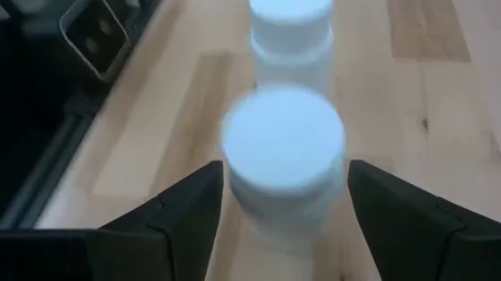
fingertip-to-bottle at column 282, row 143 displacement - left by 0 centimeters, up by 2 centimeters, back by 1 centimeter
